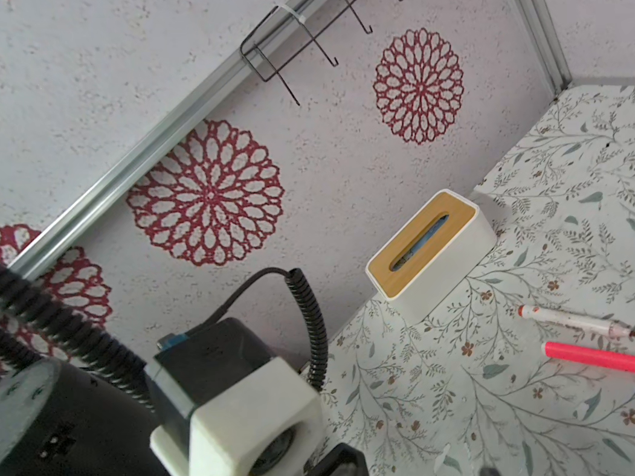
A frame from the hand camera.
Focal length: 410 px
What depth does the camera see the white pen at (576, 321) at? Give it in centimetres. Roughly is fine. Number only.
36
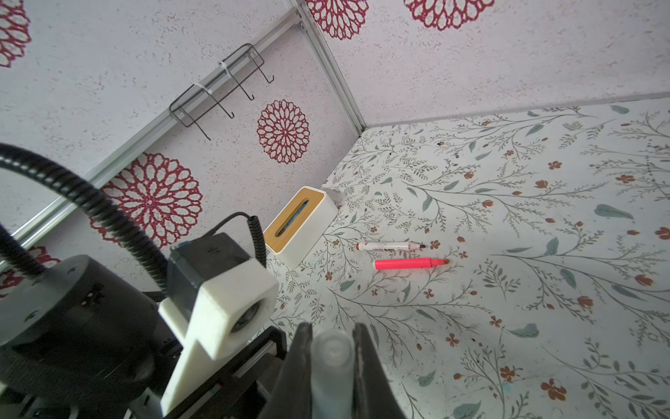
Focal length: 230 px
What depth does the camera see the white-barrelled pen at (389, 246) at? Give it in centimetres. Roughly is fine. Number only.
42
